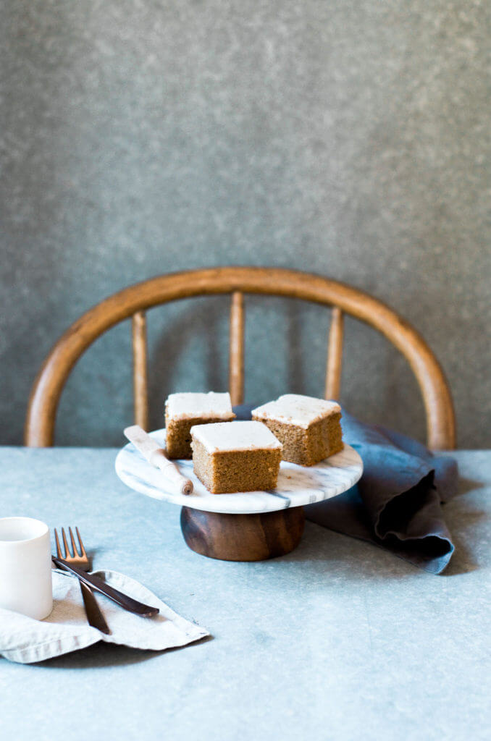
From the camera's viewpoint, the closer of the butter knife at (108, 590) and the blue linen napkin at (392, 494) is the butter knife.
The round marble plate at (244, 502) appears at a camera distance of 36.0 inches.
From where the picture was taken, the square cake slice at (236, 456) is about 36.6 inches away.
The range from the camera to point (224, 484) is 36.9 inches.
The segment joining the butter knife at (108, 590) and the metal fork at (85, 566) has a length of 2.7 inches.
